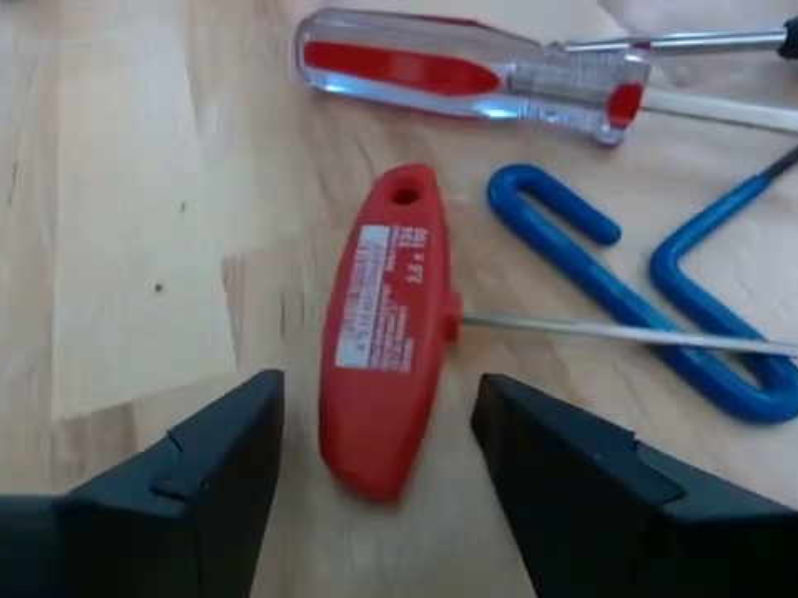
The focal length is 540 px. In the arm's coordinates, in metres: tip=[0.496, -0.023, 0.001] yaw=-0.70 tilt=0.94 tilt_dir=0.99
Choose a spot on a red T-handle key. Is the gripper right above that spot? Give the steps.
Red T-handle key: pixel (379, 352)
Where the gripper would land: (384, 400)
Error right in the picture ≈ 0.000 m
Error up in the picture ≈ 0.003 m
Picture right, in the arm's axes = (cos(yaw), sin(yaw)) = (cos(-0.70), sin(-0.70)) = (0.765, -0.644)
Picture up, in the arm's axes = (-sin(yaw), cos(yaw)) = (0.644, 0.765)
Move = error right × picture right + error up × picture up = 0.000 × (0.765, -0.644) + 0.003 × (0.644, 0.765) = (0.002, 0.002) m
Target = tip + move = (0.496, -0.023) + (0.002, 0.002) = (0.498, -0.021) m
Length of the move = √(0.002² + 0.002²) = 0.003 m
Lined up (within 0.02 m)? 0.003 < 0.02, so yes
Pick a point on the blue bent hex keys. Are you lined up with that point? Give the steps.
Blue bent hex keys: pixel (625, 294)
Where the gripper would land: (384, 400)
Error right in the picture ≈ 0.052 m
Error up in the picture ≈ 0.019 m
Picture right, in the arm's axes = (cos(yaw), sin(yaw)) = (cos(-0.70), sin(-0.70)) = (0.765, -0.644)
Picture up, in the arm's axes = (-sin(yaw), cos(yaw)) = (0.644, 0.765)
Move = error right × picture right + error up × picture up = 0.052 × (0.765, -0.644) + 0.019 × (0.644, 0.765) = (0.052, -0.019) m
Target = tip + move = (0.496, -0.023) + (0.052, -0.019) = (0.548, -0.042) m
Length of the move = √(0.052² + (-0.019)²) = 0.055 m
Lined up (within 0.02 m)? 0.055 ≥ 0.02, so no
